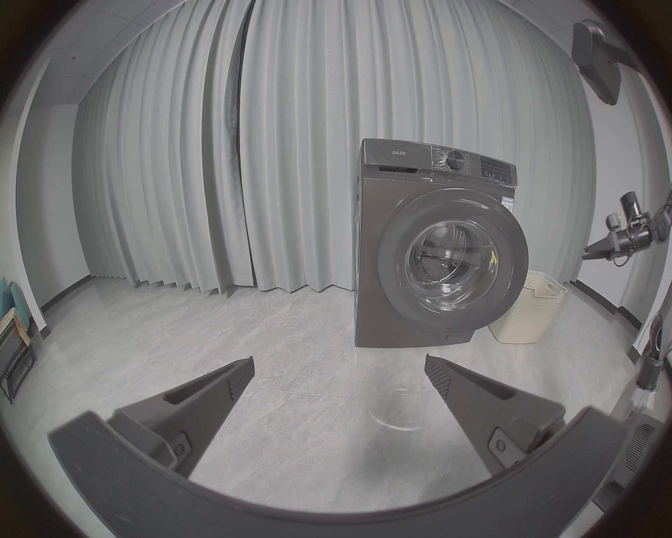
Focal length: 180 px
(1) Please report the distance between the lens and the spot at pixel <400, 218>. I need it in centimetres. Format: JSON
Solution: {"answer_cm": 54.6}
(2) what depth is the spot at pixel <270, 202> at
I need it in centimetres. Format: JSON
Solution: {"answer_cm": 106.8}
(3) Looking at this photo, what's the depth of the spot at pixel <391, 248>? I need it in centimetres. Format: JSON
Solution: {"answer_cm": 57.1}
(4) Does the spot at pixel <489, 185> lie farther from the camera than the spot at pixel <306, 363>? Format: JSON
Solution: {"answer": false}
